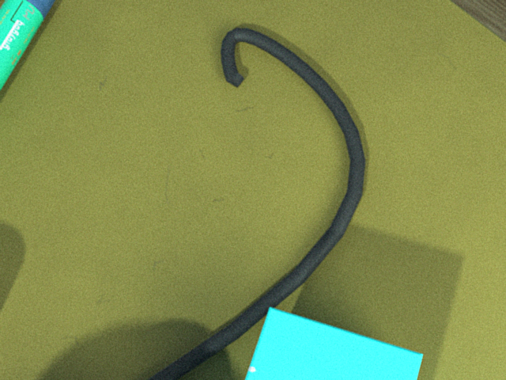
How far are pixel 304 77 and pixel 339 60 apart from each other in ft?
0.06

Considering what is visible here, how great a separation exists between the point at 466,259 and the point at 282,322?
0.284ft

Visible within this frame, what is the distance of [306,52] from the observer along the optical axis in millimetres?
328

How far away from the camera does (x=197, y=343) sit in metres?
0.28

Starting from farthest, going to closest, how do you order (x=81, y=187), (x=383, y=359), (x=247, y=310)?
1. (x=81, y=187)
2. (x=247, y=310)
3. (x=383, y=359)

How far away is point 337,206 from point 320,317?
1.76 inches

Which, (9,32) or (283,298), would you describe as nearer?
(283,298)

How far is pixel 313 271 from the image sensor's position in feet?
0.94

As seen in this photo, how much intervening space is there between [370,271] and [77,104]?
0.14 m

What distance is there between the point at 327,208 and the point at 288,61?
68 millimetres

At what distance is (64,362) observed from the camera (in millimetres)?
281

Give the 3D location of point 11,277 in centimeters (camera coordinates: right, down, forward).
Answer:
(-9.4, 3.4, 29.7)

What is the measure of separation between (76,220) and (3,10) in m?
0.10

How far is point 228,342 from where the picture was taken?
27.4 cm

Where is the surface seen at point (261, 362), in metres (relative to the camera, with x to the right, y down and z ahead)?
(0.003, 0.052, 0.230)

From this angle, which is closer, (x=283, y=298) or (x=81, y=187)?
(x=283, y=298)

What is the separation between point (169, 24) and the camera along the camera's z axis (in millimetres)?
341

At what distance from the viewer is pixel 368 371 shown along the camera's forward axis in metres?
0.23

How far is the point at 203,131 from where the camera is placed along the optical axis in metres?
0.32

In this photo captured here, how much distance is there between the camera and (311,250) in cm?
28.5

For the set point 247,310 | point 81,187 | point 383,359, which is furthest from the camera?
point 81,187

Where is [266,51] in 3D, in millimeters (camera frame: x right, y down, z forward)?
(6, -60, 326)
